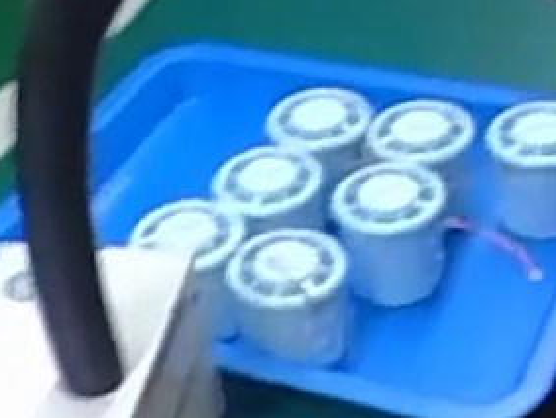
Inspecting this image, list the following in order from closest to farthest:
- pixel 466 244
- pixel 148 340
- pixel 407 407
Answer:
pixel 148 340 < pixel 407 407 < pixel 466 244

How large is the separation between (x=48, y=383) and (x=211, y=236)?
0.14 meters

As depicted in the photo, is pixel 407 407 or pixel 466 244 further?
pixel 466 244

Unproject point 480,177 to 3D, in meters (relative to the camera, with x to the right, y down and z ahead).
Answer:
(0.107, -0.017, 0.693)

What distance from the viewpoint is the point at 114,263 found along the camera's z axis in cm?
57.5

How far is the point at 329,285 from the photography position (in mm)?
636

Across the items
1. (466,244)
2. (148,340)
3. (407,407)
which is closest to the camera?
(148,340)

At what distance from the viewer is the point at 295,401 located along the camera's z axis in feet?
2.06

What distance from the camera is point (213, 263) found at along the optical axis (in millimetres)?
655

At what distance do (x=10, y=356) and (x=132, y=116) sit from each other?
12.55 inches

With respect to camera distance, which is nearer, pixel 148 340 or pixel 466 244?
pixel 148 340

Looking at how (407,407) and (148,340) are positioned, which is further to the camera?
(407,407)

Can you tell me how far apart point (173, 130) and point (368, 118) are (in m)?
0.18

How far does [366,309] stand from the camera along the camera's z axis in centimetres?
69.1

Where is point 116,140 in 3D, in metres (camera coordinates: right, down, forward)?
(-0.104, -0.045, 0.869)

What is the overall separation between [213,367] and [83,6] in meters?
0.26

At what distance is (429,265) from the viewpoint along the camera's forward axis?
68.5 centimetres

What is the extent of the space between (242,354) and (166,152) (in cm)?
26.8

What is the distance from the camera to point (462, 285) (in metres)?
0.70

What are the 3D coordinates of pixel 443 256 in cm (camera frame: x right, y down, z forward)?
(8.6, 2.5, 68.4)

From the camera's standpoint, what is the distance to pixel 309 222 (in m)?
0.69

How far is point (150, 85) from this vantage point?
2.833 ft

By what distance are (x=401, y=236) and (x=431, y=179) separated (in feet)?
0.12
